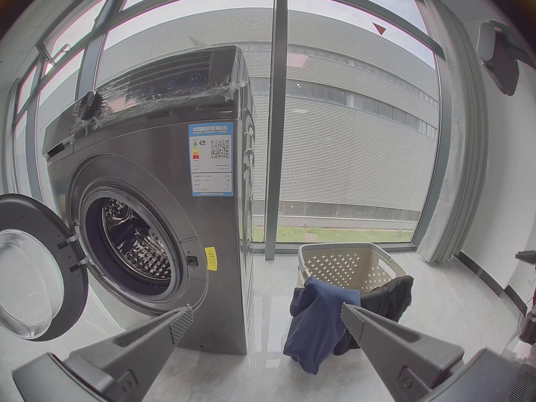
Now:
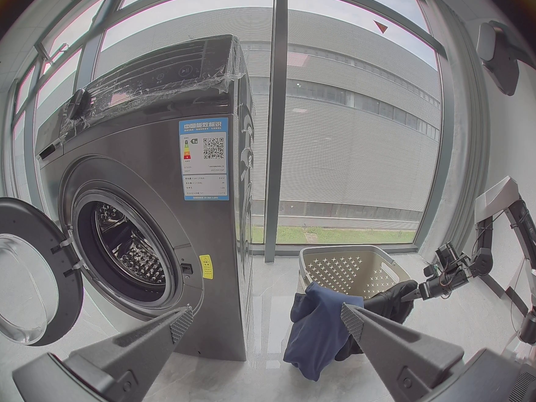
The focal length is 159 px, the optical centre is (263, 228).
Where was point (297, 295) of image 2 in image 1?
[296, 289]
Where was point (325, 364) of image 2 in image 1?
[323, 358]
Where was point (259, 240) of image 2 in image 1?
[260, 239]
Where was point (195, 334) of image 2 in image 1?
[198, 327]
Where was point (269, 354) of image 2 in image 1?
[268, 353]
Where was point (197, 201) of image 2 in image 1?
[204, 197]
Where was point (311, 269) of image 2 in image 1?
[310, 265]
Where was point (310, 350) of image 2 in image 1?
[309, 343]
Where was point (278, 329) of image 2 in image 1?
[278, 328]
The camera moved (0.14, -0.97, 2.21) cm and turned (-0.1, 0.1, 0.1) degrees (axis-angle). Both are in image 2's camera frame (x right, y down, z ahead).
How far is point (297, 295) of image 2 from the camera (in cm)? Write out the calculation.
Same point in image 1: (296, 289)
Lens distortion: small
Without the rotation = (296, 289) rotated by (0.1, -0.1, -0.1) degrees = (296, 289)
Disparity in y = 289 - 295 = -6 px, too small to triangulate
Depth by eye ≈ 46.1 cm
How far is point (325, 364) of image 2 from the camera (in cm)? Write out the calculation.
Same point in image 1: (323, 358)
Lens distortion: too large to triangulate
Depth by eye ≈ 37.2 cm
